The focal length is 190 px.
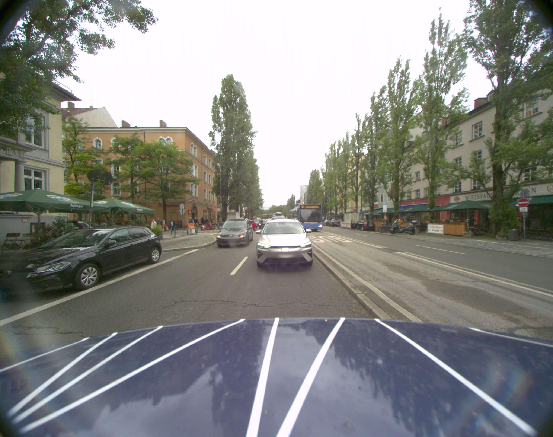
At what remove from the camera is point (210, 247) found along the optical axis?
473 inches

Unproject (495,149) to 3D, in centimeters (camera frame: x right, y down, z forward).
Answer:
(1633, -533, 1458)

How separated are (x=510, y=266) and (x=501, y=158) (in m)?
12.4

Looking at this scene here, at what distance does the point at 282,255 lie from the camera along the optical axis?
17.6 ft

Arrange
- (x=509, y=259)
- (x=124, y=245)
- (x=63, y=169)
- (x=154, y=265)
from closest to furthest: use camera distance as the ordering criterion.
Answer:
(x=124, y=245) < (x=154, y=265) < (x=509, y=259) < (x=63, y=169)

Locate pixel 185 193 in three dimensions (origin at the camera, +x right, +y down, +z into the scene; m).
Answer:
(-14.75, -4.42, 31.02)

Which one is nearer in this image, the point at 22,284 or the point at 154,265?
the point at 22,284

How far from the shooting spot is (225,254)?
9548 mm

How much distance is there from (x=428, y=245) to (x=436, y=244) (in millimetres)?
1315

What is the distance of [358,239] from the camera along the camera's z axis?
48.6 ft

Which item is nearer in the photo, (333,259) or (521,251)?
(333,259)

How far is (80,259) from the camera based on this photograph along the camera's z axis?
452cm

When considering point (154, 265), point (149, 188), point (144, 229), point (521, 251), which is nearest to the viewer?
point (154, 265)

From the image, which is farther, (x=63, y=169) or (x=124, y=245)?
(x=63, y=169)

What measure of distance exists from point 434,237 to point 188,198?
1332 inches

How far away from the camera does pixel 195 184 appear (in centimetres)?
3035

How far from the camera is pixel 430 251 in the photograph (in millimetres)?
9551

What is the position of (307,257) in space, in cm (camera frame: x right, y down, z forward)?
(89, 108, 572)

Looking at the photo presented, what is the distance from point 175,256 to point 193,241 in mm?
5350

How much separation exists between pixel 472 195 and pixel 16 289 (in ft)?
111

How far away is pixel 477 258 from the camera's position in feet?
26.1

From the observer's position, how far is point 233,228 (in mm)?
12764

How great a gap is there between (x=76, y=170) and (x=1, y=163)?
1865 centimetres
